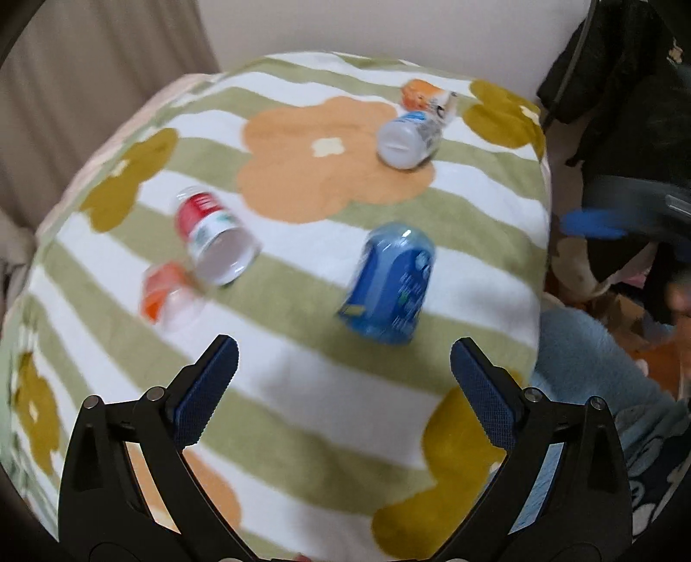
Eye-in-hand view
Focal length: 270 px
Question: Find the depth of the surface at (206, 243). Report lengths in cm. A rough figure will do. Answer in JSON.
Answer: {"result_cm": 23}

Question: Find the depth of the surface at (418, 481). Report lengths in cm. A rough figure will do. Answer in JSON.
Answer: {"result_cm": 17}

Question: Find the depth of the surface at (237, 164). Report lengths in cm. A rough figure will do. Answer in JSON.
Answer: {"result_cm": 35}

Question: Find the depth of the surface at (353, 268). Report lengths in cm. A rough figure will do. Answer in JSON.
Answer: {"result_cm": 27}

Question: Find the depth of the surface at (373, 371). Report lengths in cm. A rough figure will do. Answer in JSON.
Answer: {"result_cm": 22}

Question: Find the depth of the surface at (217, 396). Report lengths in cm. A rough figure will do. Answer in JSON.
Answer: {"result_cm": 9}

